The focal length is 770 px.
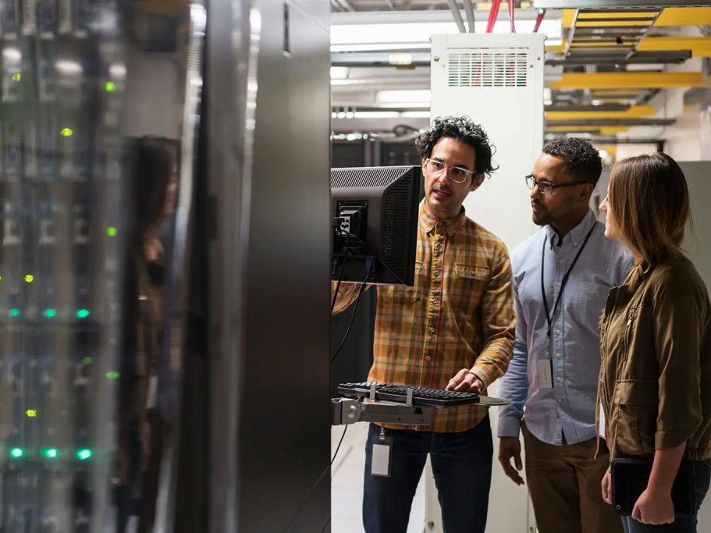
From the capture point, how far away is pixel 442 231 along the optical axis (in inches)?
89.7

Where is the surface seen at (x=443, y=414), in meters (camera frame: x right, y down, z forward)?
(0.24, 0.40, 2.11)

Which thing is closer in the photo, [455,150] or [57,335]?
[57,335]

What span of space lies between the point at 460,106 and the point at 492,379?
1500mm

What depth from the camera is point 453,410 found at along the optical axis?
2108 millimetres

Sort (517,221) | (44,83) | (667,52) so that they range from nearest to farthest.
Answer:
(44,83) → (517,221) → (667,52)

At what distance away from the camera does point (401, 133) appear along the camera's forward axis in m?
6.75

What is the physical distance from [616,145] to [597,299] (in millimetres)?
9505

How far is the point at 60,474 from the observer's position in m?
0.74

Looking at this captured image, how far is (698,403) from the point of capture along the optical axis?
165 cm

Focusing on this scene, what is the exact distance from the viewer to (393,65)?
13.2 ft

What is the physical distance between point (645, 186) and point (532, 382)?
0.88 metres

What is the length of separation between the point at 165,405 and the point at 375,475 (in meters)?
1.43

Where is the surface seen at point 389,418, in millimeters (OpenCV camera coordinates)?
(73, 332, 1687)

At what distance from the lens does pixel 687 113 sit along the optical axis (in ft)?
23.0

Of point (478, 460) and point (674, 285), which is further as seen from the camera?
point (478, 460)

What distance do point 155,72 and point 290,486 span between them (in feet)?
2.01

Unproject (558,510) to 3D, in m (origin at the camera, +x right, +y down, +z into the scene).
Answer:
(0.61, 0.74, 2.33)

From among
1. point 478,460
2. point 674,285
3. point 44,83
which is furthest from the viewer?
point 478,460

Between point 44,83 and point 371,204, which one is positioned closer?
point 44,83

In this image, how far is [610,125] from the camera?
26.9 feet

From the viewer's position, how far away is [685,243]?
142 inches

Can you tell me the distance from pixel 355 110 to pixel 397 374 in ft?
19.3
